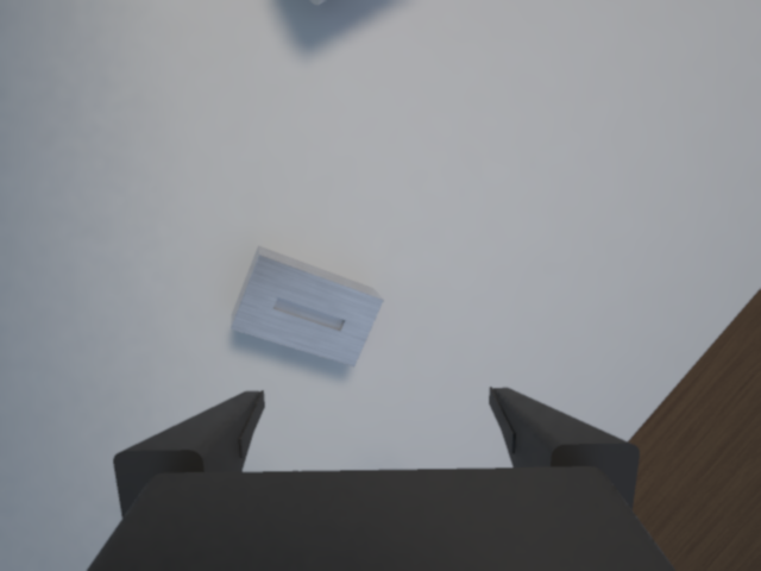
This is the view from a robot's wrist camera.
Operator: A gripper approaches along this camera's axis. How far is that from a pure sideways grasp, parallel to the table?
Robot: About 69 deg
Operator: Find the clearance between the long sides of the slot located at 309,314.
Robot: About 0.7 cm
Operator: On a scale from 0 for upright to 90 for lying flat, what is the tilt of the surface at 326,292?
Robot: About 90 deg
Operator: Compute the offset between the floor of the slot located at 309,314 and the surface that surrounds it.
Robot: About 0.5 cm
